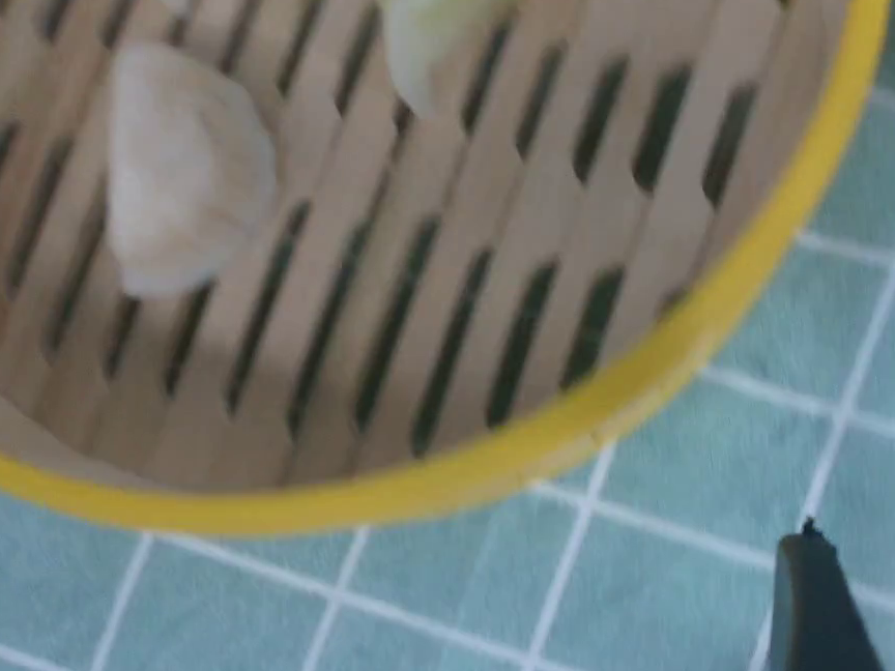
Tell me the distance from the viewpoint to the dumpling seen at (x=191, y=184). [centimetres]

approximately 19.6 centimeters

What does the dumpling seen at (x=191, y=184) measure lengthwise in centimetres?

approximately 5.0 centimeters

